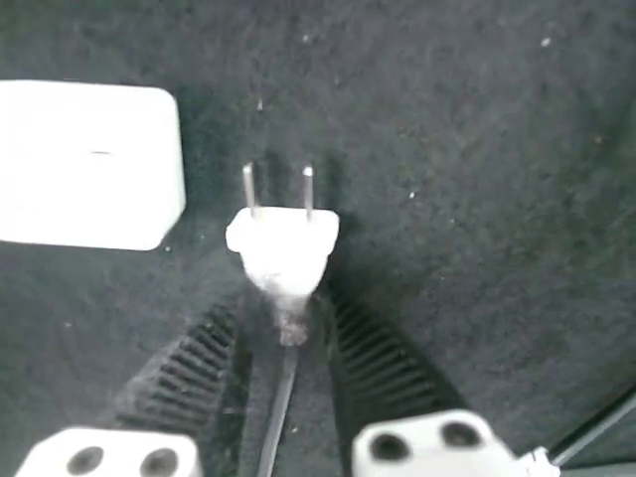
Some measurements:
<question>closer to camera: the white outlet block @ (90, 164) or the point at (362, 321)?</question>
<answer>The white outlet block @ (90, 164)</answer>
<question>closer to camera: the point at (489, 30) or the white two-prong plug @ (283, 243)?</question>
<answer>The point at (489, 30)</answer>
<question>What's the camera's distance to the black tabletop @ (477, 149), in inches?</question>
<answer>3.9 inches</answer>
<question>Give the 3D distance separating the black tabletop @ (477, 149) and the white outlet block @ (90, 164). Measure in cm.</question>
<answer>7.9 centimeters</answer>
